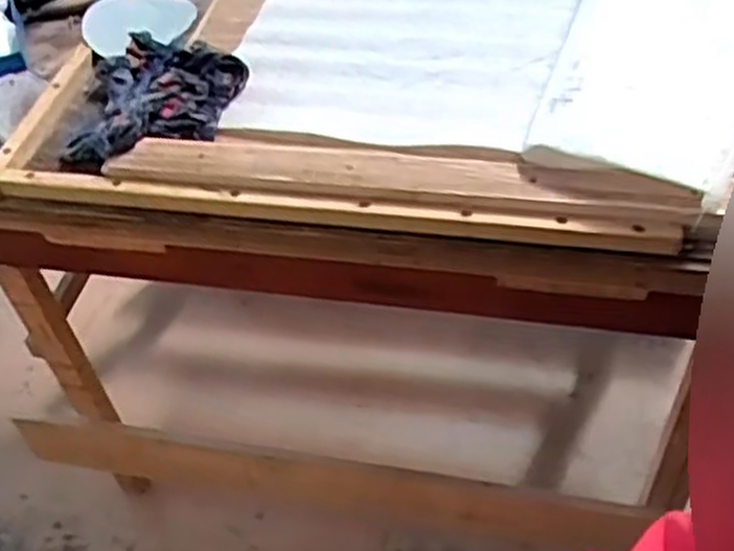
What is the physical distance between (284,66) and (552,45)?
30.5 centimetres

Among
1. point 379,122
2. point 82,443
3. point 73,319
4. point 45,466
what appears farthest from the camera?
point 73,319

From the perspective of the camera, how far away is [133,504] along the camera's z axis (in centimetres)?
144.1

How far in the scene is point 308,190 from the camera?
78.9 centimetres

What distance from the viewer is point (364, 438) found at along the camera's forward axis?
153.9 centimetres

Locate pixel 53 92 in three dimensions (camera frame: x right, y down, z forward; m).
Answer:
(-0.373, -0.218, 0.949)

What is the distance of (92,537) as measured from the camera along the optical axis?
1.417m

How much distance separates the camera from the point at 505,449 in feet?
4.928

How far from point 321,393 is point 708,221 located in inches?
39.22

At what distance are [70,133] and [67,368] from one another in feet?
1.374

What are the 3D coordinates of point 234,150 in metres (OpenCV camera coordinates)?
(-0.137, -0.130, 0.837)

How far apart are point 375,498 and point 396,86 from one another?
621 mm

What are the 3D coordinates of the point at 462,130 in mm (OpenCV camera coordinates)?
(104, -159, 893)

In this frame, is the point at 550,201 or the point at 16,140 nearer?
the point at 550,201

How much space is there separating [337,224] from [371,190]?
0.047 meters

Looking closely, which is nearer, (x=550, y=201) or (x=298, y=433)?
(x=550, y=201)

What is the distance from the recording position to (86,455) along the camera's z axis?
1339 millimetres

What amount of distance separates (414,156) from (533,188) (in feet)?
0.413

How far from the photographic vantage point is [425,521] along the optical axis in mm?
1248

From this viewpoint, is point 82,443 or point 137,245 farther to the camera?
point 82,443

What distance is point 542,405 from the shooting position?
5.054ft

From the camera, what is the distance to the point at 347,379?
1.596 m

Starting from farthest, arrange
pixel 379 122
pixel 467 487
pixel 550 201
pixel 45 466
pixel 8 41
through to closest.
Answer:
pixel 45 466 → pixel 467 487 → pixel 8 41 → pixel 379 122 → pixel 550 201
